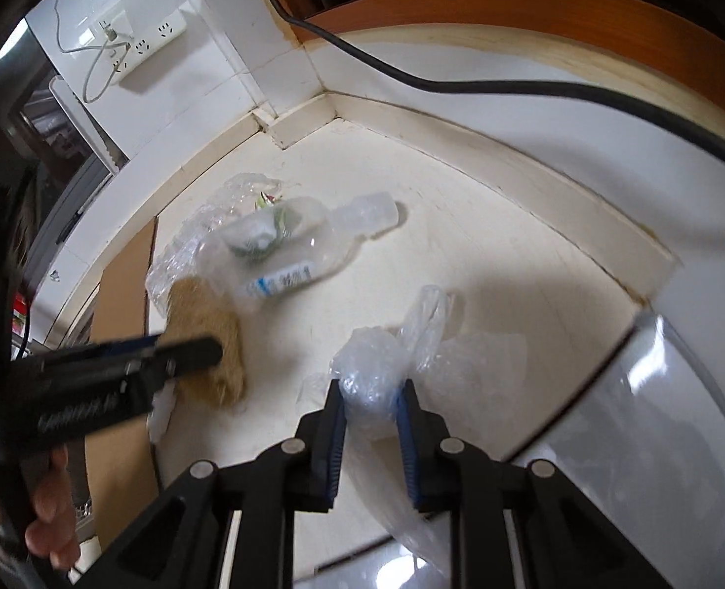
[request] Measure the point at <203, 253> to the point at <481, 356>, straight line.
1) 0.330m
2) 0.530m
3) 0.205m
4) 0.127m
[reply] 3
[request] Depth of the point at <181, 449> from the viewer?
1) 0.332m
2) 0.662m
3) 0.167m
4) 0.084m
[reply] 3
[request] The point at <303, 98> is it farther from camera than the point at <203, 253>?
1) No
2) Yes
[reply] 2
